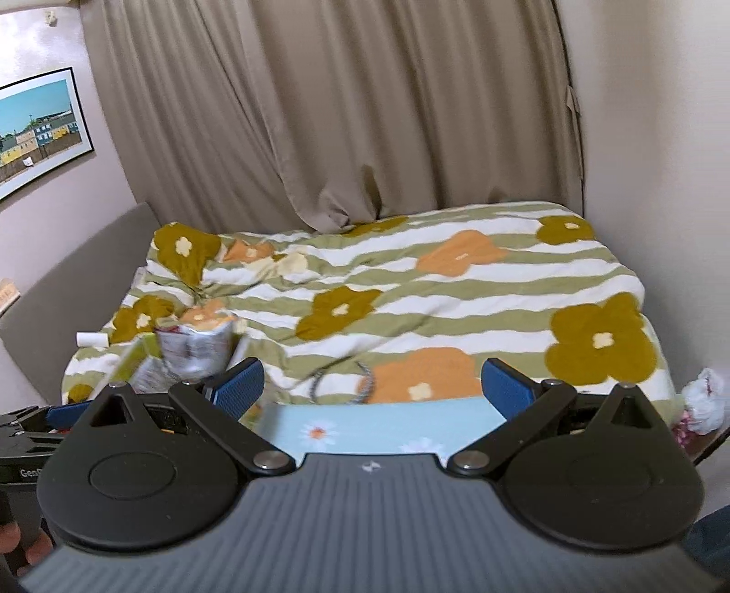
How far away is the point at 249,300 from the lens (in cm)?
111.6

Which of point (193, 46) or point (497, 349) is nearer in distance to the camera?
point (497, 349)

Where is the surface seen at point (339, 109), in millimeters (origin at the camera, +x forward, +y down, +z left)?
(1189, -676, 116)

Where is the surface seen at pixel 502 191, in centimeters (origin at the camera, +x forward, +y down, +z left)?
(131.1, -38.6, -55.2)

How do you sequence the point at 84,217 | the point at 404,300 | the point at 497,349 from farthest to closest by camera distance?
the point at 84,217 > the point at 404,300 > the point at 497,349

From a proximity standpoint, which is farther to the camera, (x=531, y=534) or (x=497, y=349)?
(x=497, y=349)

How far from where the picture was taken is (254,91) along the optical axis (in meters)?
1.168

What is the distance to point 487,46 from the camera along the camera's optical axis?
38.97 inches

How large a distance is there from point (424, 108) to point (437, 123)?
0.261ft

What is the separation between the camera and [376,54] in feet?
3.536

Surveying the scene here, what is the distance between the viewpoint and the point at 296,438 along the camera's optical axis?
424mm

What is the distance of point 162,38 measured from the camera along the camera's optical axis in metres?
1.030

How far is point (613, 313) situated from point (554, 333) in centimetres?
15.7

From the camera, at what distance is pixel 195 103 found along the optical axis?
1239 mm

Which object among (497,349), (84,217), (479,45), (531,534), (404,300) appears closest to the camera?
(531,534)

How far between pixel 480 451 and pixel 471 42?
4.466ft

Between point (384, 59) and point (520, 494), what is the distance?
1.370m

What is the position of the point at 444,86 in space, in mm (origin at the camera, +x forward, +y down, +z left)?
(1139, -768, -291)

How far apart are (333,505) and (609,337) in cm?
76.3

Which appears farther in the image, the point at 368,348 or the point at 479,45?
the point at 479,45

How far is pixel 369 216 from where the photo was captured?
1411 mm

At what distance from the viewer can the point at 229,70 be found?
1.119 meters

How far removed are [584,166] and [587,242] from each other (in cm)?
46.6
